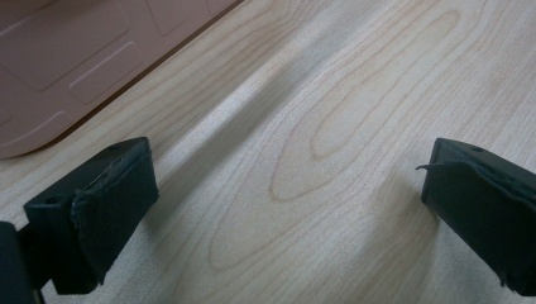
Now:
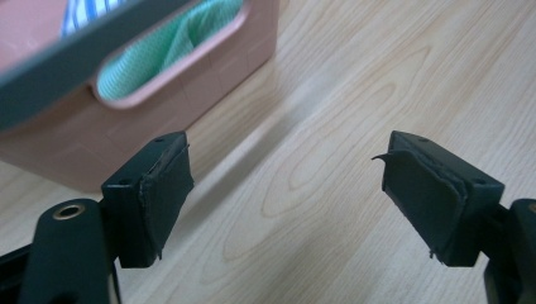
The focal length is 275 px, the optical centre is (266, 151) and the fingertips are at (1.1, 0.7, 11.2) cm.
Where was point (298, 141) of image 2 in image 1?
[323, 87]
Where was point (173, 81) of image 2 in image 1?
out of view
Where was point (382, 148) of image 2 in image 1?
[448, 100]
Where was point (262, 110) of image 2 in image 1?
[268, 43]
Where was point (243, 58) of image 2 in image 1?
out of view
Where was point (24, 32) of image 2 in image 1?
out of view
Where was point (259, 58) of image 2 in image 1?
out of view
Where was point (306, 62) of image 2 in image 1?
out of view
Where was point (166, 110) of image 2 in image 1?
[112, 23]
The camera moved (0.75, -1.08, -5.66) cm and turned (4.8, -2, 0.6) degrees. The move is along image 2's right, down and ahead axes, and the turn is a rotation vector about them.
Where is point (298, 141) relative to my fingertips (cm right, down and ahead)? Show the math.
Same point in image 1: (323, 87)
Lens distortion: small
Without the rotation = (323, 87) rotated by (-4.8, 2, -0.6) degrees = (332, 110)
Shift in x = 332 - 298 = 34 px
Pixels from centre = 332 - 266 = 66 px
Depth = (focal length × move right - pixels from centre × move ahead) / shift = (275 × 0.75 - 66 × (-5.66)) / 34 = (206.25 - (-373.56)) / 34 = 579.81 / 34 = 17.1 cm
Right of the camera = (x - centre x) × depth / focal length = (298 - 266) × 17.1 / 275 = 2.0 cm
Down from the camera = (y - centre y) × depth / focal length = (141 - 151) × 17.1 / 275 = -0.6 cm
From the fingertips = (right, down, depth) - fingertips = (2.0, -0.6, 17.1) - (1.1, 0.7, 11.2) = (0.9, -1.3, 5.9) cm
Between the fingers? no
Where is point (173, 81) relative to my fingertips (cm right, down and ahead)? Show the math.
Same point in image 1: out of view, so can't triangulate
Depth ≈ 13.7 cm
Right of the camera = (x - centre x) × depth / focal length = (173 - 266) × 13.7 / 275 = -4.6 cm
Down from the camera = (y - centre y) × depth / focal length = (81 - 151) × 13.7 / 275 = -3.5 cm
From the fingertips = (right, down, depth) - fingertips = (-4.6, -3.5, 13.7) - (1.1, 0.7, 11.2) = (-5.7, -4.2, 2.5) cm
Between the fingers? no
